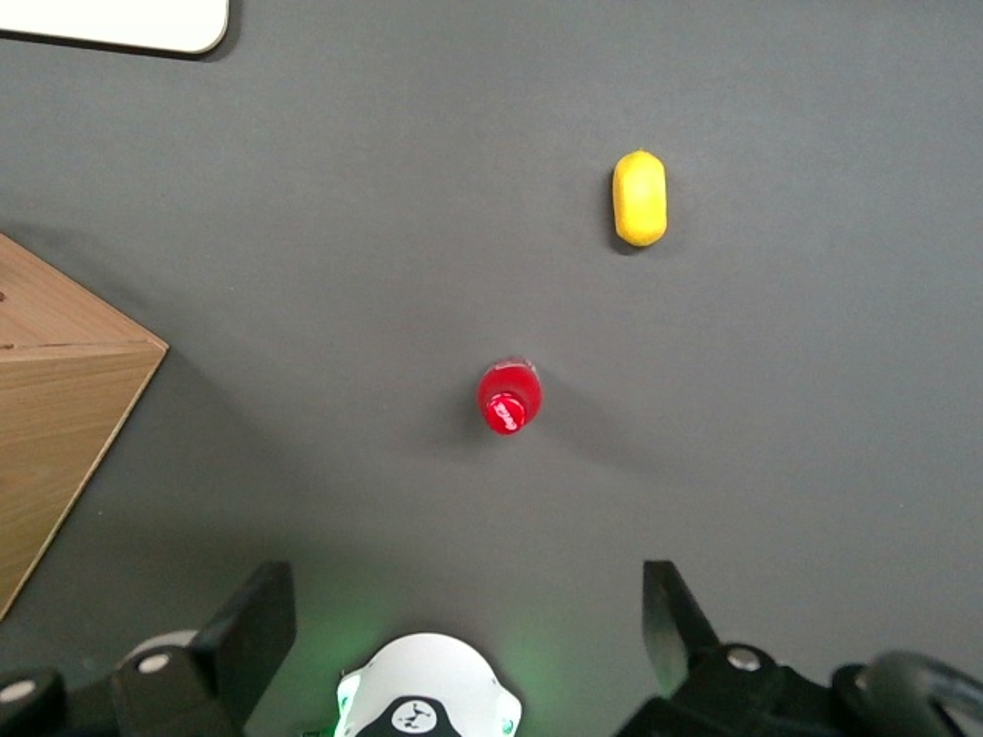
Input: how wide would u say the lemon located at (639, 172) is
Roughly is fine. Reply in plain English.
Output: It's about 4 cm across.
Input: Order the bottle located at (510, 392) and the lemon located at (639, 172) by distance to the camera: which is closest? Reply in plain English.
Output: The bottle is nearer.
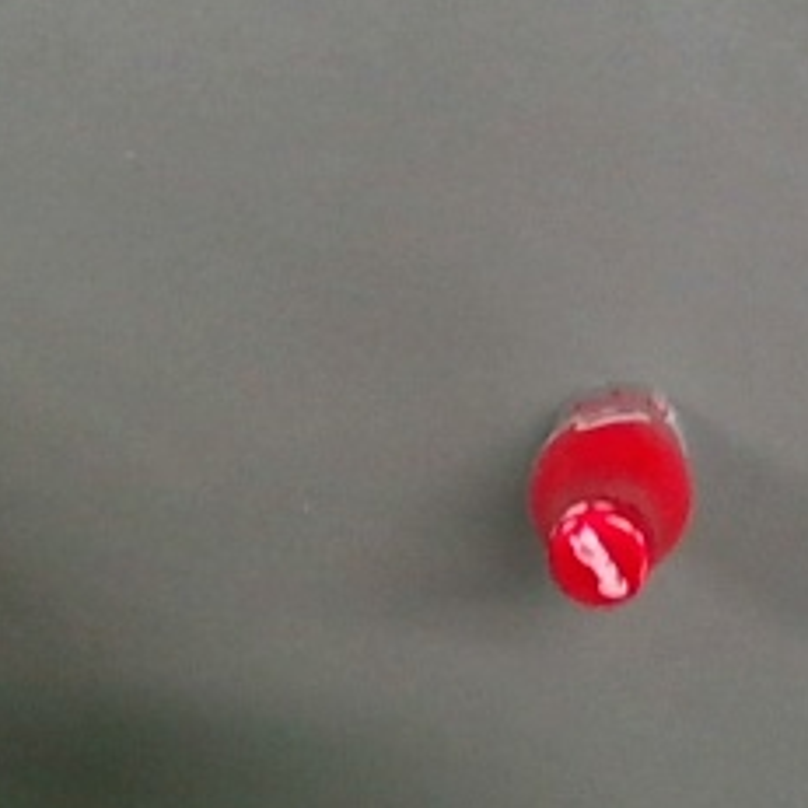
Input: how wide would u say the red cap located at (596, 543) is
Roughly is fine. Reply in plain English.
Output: It's about 3 cm across.
